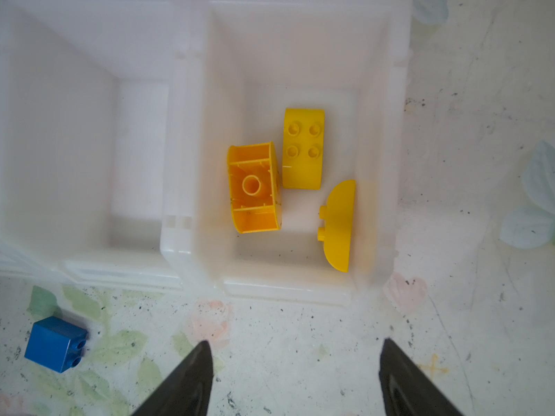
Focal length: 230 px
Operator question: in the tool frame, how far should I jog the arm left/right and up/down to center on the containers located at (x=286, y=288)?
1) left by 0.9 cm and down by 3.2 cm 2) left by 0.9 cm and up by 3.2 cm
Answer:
1)
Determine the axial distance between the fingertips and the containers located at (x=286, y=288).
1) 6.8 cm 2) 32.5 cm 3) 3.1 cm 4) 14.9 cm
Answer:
1)
